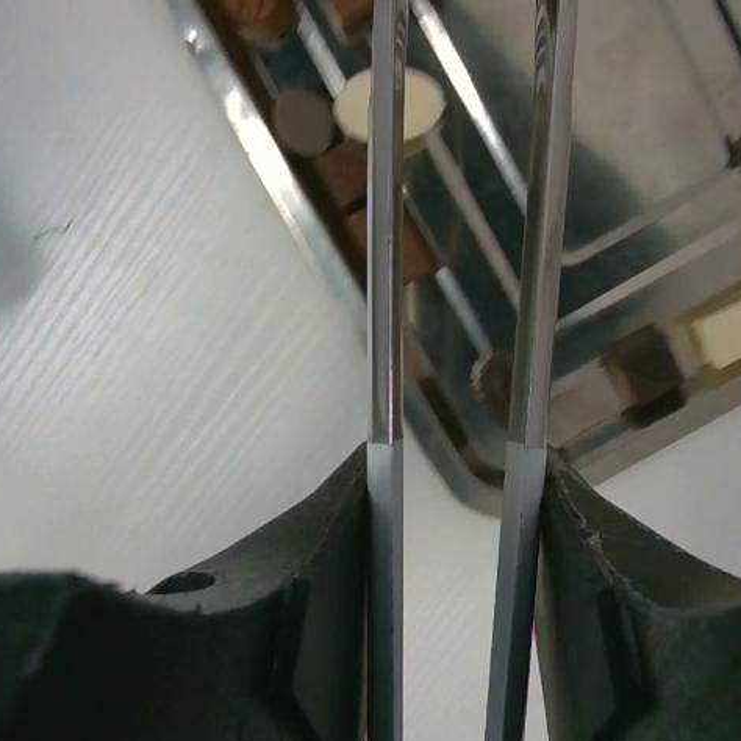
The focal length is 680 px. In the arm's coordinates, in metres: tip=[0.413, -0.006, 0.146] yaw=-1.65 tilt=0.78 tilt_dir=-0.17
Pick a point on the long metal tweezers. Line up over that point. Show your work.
Long metal tweezers: at (532, 452)
Where the gripper would land: (429, 382)
Offset right in the image ~ 0.010 m
Offset up in the image ~ 0.007 m (as if seen from straight overhead; perspective puts the point's pixel below the landing spot)
Image right, in the arm's axes = (cos(yaw), sin(yaw)) = (cos(-1.65), sin(-1.65)) = (-0.079, -0.997)
Image up, in the arm's axes = (-sin(yaw), cos(yaw)) = (0.997, -0.079)
Move = offset right * image right + offset up * image up = 0.010 * (-0.079, -0.997) + 0.007 * (0.997, -0.079) = (0.006, -0.011) m
Target = tip + move = (0.413, -0.006) + (0.006, -0.011) = (0.419, -0.017) m
Distance to move = sqrt(0.006**2 + (-0.011)**2) = 0.013 m
Lined up before the move (within 0.02 m)? 0.013 < 0.02, so yes
